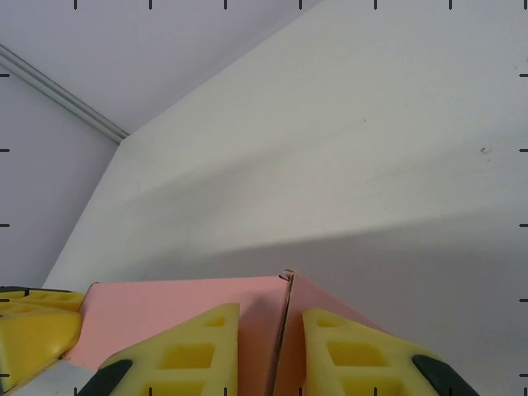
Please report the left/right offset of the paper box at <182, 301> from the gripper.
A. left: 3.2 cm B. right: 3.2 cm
A. left: 3.2 cm
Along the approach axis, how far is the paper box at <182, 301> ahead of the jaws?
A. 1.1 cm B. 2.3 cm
B. 2.3 cm
